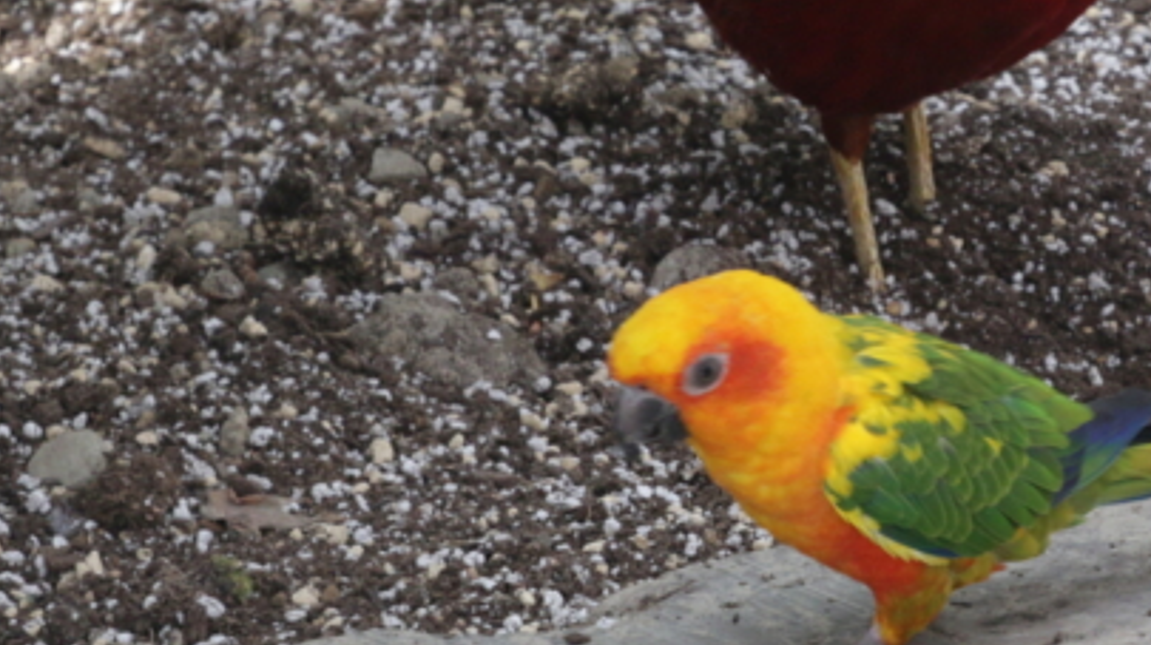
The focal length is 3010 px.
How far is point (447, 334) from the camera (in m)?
2.654
